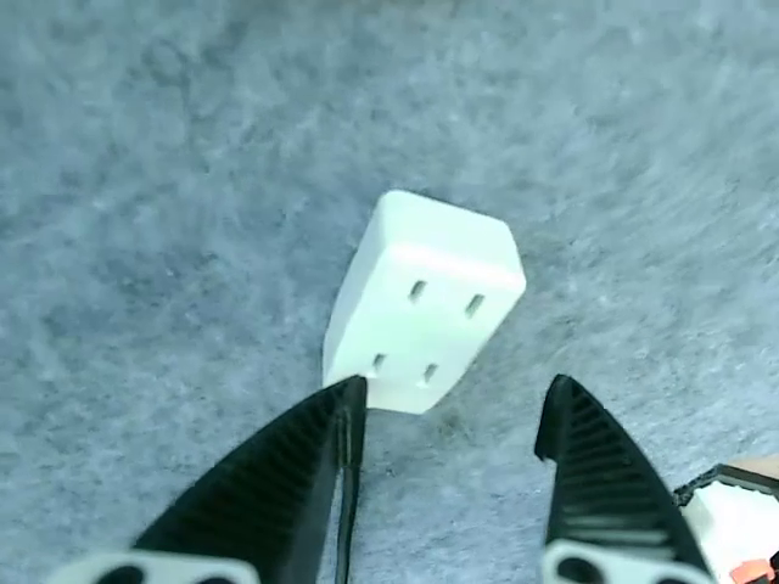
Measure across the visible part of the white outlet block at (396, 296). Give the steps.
Actual size ≈ 3.3 cm
Edges: (347, 274), (488, 337)
Size in the image = √((488 - 347)² + (337 - 274)²) = 154 px
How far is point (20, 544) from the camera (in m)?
0.137
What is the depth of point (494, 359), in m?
0.146
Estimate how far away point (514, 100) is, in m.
0.100
